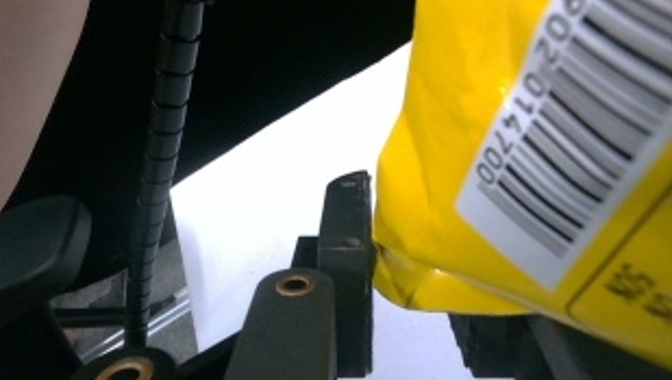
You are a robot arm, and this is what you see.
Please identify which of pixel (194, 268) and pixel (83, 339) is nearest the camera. Pixel (194, 268)
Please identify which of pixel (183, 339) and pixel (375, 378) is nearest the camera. Pixel (375, 378)
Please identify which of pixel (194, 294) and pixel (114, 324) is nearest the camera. Pixel (194, 294)
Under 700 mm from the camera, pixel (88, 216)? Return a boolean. True
